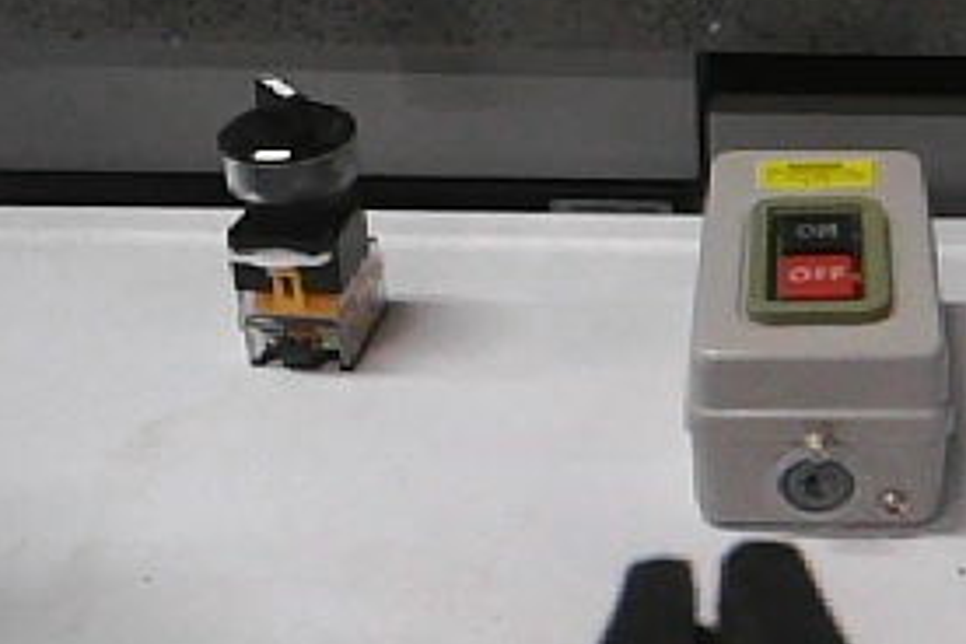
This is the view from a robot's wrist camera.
The estimated width of the grey switch box is 5.4 cm.
The grey switch box appears at a camera distance of 37.4 cm.
